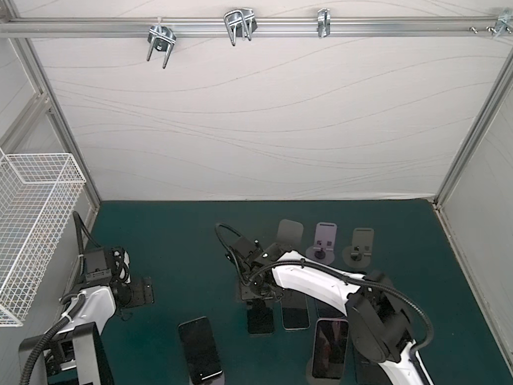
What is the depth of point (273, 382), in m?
0.853
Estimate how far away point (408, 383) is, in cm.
61.6
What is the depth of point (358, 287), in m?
0.595
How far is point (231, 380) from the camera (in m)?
0.860
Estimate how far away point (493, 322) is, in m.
1.016
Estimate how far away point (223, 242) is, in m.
0.806
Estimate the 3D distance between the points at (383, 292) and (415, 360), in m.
0.131
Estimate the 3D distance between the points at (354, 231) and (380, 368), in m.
0.457
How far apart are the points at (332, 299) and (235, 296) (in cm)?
33.9
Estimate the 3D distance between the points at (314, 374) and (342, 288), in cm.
30.1
